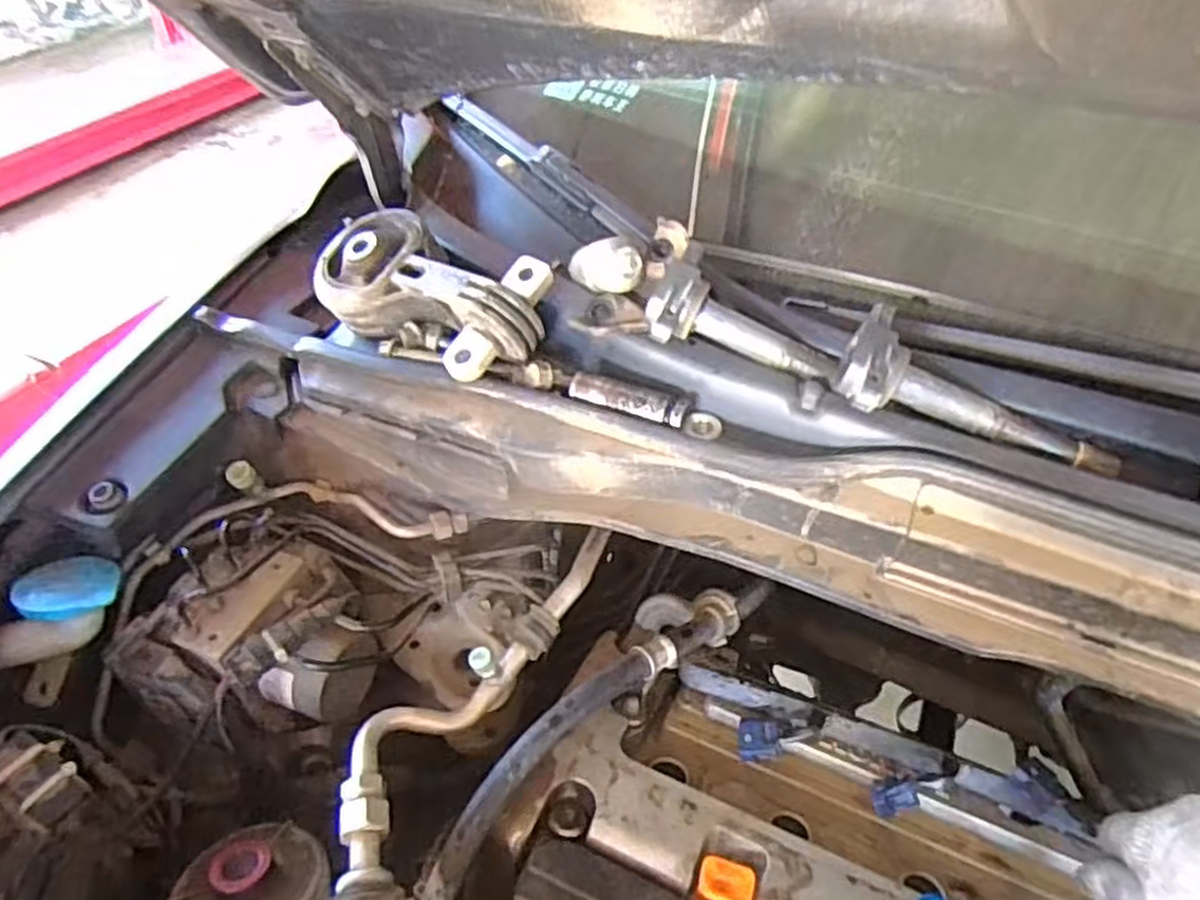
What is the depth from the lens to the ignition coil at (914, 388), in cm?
46.3
